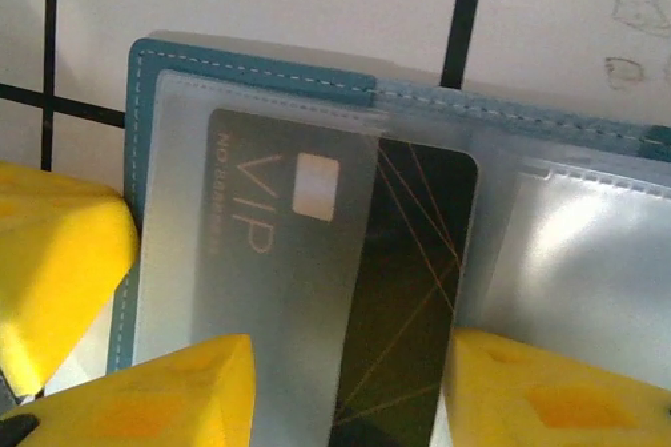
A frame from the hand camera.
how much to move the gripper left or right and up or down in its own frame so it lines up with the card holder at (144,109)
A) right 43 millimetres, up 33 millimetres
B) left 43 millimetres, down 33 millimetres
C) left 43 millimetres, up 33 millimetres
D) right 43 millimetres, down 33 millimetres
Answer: C
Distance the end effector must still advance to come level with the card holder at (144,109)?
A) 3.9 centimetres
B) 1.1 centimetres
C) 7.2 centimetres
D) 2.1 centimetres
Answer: A
